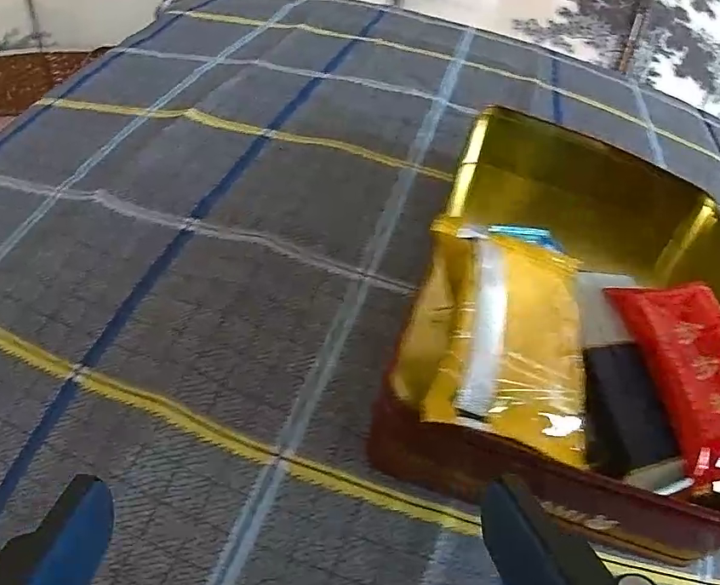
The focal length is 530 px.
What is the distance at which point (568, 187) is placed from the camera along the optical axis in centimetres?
34.0

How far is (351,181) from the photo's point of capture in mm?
327

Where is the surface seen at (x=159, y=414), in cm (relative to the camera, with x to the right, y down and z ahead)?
(-8.5, 5.1, 20.7)

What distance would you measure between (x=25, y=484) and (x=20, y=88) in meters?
1.629

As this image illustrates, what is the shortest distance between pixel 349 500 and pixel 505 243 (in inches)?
4.88

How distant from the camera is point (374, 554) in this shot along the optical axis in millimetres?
180

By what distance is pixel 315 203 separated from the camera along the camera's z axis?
0.310m

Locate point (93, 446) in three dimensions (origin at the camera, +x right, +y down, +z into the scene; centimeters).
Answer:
(-11.1, 6.4, 19.2)

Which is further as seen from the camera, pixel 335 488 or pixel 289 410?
pixel 289 410

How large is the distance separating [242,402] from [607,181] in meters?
0.276

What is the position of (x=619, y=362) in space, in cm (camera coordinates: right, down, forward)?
(11.4, 2.8, 20.7)

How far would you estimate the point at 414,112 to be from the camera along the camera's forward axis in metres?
0.399

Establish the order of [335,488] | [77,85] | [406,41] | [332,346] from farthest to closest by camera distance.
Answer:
[406,41] → [77,85] → [332,346] → [335,488]

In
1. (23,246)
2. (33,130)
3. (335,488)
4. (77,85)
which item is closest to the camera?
(335,488)

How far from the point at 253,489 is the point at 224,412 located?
3.7 centimetres

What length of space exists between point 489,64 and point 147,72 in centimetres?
33.4

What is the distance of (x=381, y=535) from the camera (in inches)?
7.31

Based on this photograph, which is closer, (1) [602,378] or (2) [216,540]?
(2) [216,540]

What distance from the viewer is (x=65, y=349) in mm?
223

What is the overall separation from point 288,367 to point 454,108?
283mm

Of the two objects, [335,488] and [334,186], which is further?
[334,186]

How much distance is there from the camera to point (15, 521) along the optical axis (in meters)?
0.164

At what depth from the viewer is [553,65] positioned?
20.78 inches
